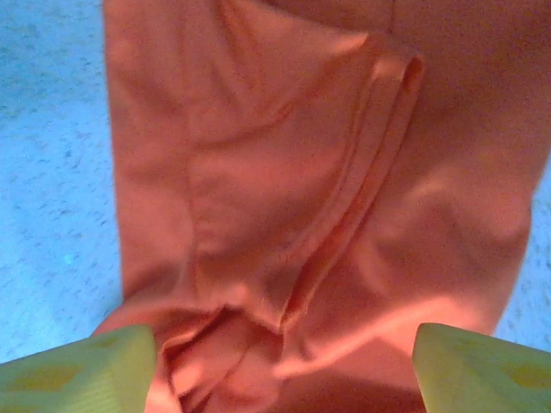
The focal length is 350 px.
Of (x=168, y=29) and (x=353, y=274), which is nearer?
(x=353, y=274)

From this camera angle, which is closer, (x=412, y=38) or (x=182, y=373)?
(x=412, y=38)

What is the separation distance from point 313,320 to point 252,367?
5.0 centimetres

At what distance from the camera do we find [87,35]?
22.1 cm

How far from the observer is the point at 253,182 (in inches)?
7.26

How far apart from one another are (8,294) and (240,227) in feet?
0.64

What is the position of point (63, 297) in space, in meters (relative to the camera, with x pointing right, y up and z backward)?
(-0.147, -0.063, -0.241)

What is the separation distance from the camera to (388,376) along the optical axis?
0.18 metres

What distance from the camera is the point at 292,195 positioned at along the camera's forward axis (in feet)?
0.58

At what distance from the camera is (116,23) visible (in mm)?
197

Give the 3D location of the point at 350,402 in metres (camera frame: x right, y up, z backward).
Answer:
(0.041, -0.106, -0.187)

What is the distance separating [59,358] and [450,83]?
0.18m

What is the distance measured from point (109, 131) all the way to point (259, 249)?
0.13 m

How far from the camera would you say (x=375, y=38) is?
16.0cm

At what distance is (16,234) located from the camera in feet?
0.81

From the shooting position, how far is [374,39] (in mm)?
160

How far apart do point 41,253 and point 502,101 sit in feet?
0.95

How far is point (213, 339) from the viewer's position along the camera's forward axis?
0.18 metres

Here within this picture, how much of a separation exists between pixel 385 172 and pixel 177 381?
0.15 meters

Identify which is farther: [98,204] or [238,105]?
[98,204]

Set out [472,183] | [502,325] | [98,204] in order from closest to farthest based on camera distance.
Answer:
[472,183]
[502,325]
[98,204]

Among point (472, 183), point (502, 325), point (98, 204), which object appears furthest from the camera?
point (98, 204)

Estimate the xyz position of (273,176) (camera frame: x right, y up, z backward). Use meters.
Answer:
(-0.001, 0.015, -0.181)
